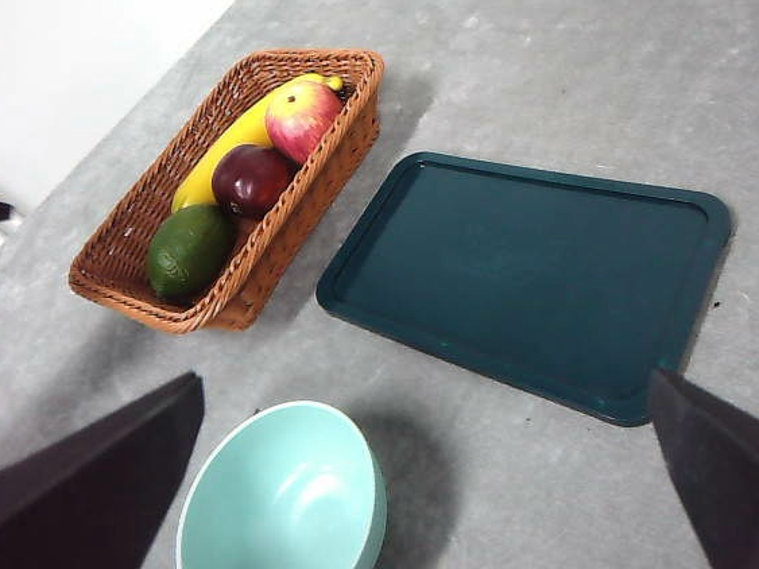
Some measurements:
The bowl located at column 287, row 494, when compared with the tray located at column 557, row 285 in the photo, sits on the left.
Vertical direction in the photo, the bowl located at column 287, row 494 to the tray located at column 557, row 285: up.
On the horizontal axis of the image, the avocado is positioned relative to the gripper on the left.
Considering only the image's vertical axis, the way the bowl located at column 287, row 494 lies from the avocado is down.
